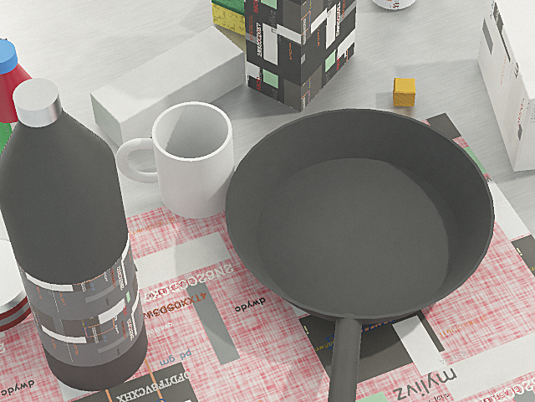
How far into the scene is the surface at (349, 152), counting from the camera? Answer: About 115.5 centimeters
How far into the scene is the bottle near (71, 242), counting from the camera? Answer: About 84.7 centimeters
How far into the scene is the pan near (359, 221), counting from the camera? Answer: About 110.8 centimeters
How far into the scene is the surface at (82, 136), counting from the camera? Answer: About 82.4 centimeters
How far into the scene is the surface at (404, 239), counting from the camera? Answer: About 109.3 centimeters
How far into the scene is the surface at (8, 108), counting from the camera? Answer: About 105.9 centimeters
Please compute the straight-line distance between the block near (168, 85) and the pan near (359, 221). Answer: About 23.4 centimeters
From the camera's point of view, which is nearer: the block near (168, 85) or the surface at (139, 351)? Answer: The surface at (139, 351)
